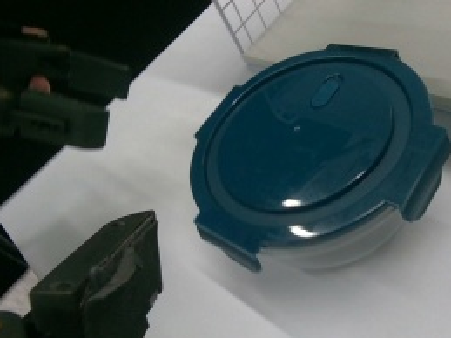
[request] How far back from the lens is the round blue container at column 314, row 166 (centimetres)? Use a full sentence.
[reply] The camera is separated from the round blue container at column 314, row 166 by 20.2 cm.
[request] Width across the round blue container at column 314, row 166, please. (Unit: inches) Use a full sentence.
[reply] The round blue container at column 314, row 166 has a width of 5.6 in.
